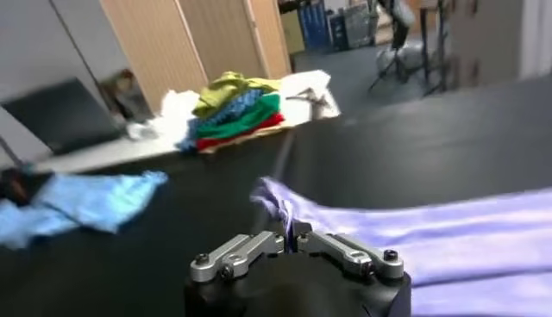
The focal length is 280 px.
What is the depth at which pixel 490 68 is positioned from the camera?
1.307 metres

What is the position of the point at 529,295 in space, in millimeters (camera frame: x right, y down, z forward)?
(182, 98, 203)

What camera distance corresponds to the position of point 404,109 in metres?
0.552

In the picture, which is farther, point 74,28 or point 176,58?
point 74,28

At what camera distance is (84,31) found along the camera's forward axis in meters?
3.530

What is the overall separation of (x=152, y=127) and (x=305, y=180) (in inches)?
27.78

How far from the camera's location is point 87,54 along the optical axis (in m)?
3.552

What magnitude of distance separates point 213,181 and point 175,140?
0.357m

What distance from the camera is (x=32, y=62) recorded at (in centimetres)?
294.9

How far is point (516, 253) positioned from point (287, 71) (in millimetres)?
2448

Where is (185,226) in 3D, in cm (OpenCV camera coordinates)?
(-13.8, 10.1, 42.7)

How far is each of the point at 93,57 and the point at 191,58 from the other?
7.620ft

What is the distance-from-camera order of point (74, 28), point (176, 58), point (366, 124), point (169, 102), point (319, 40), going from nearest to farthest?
1. point (366, 124)
2. point (169, 102)
3. point (176, 58)
4. point (74, 28)
5. point (319, 40)

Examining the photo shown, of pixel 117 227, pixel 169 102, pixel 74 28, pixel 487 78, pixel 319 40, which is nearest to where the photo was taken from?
pixel 117 227

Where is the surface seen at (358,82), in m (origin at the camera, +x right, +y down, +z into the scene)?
(1.056, -0.992, 3.643)

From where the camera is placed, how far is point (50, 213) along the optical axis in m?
0.592

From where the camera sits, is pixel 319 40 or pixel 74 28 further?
pixel 319 40

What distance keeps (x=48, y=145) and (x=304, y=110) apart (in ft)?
3.518

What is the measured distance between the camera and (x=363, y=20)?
5565mm

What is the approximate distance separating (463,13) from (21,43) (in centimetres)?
388.2

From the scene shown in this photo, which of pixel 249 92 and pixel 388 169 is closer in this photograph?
pixel 388 169

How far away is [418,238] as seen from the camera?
0.909ft

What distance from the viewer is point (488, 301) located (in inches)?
8.76
